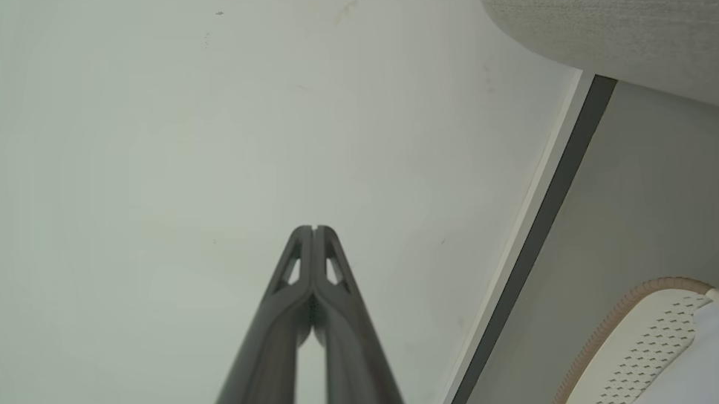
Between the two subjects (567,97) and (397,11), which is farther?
(567,97)

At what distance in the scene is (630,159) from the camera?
0.583m

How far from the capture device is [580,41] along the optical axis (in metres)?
0.278

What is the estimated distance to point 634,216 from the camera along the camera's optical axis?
566mm

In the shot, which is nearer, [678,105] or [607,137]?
[678,105]

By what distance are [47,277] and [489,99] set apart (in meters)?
0.820

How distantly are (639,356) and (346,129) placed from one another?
45.7 centimetres

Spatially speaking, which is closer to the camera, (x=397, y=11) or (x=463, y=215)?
(x=397, y=11)

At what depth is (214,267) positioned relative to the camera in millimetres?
630

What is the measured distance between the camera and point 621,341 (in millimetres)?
401

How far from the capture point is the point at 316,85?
52.5cm

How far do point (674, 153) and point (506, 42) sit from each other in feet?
0.885

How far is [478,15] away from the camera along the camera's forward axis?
1.714ft

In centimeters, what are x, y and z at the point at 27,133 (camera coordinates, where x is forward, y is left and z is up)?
(48.0, 49.7, 10.5)

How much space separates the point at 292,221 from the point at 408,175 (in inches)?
8.26

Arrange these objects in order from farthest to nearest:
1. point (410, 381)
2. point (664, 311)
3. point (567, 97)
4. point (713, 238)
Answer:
point (410, 381) → point (567, 97) → point (713, 238) → point (664, 311)

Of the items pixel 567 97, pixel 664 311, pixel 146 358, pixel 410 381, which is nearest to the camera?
pixel 664 311

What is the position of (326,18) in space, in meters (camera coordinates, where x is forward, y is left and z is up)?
(0.491, 0.046, 0.247)

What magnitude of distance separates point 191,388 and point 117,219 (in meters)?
0.441

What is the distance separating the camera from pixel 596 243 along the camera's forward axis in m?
0.627

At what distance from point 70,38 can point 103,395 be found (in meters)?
0.750

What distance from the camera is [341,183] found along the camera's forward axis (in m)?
0.596

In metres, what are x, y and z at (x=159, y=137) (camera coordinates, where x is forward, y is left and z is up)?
(0.519, 0.305, 0.099)
